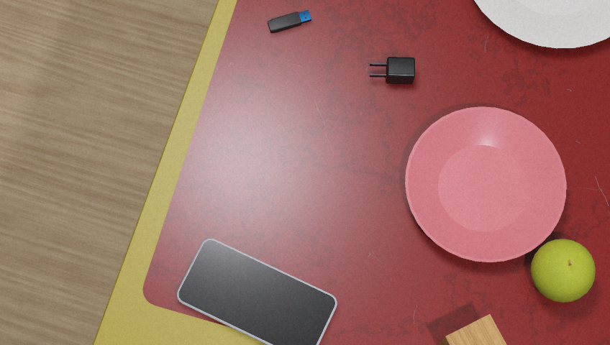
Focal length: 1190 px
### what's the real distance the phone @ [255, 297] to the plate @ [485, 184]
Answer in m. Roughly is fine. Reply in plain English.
The distance of the phone @ [255, 297] from the plate @ [485, 184] is about 0.3 meters.

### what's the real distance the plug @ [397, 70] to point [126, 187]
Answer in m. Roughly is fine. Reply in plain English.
The distance of the plug @ [397, 70] from point [126, 187] is about 0.8 meters.

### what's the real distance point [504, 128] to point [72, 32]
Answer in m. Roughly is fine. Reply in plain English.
The distance of point [504, 128] from point [72, 32] is about 1.0 meters.

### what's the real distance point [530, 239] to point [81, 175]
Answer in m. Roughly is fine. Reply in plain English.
The distance of point [530, 239] from point [81, 175] is about 0.9 meters.

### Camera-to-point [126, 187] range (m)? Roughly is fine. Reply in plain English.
The camera is separated from point [126, 187] by 1.9 meters.

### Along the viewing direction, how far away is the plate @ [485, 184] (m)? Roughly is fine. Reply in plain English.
The estimated depth of the plate @ [485, 184] from the camera is 1.3 meters.

